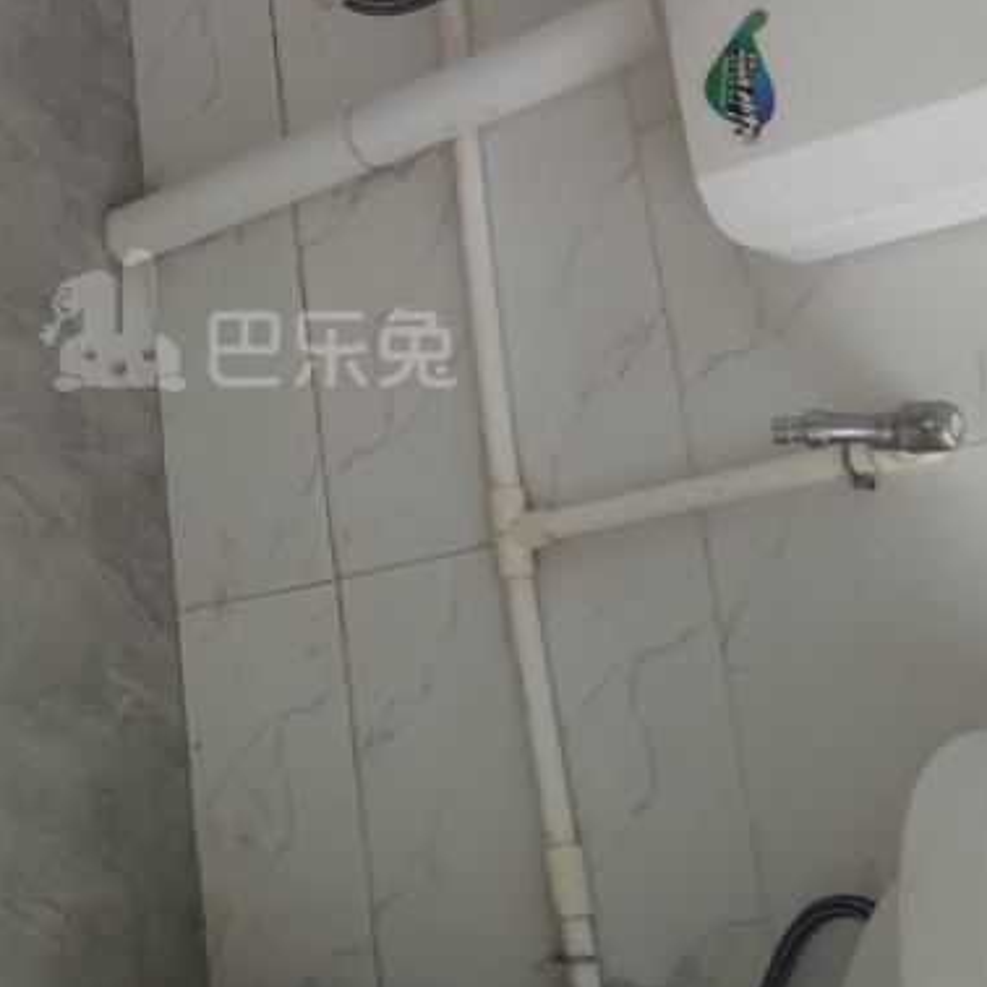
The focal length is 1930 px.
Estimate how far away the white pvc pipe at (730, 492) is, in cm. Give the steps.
Edge pixels: (518, 536), (945, 456)
Physical size ~ 27.9 cm
Size in the image = sqrt((945 - 518)**2 + (536 - 456)**2) = 434 px
Depth = focal length * physical size / size in the image = 1930 * 27.9 / 434 = 124.1 cm
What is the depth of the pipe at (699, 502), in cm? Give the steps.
Edge pixels: (513, 532), (935, 453)
Physical size ~ 27.6 cm
Size in the image = sqrt((935 - 513)**2 + (532 - 453)**2) = 429 px
Depth = focal length * physical size / size in the image = 1930 * 27.6 / 429 = 124.2 cm
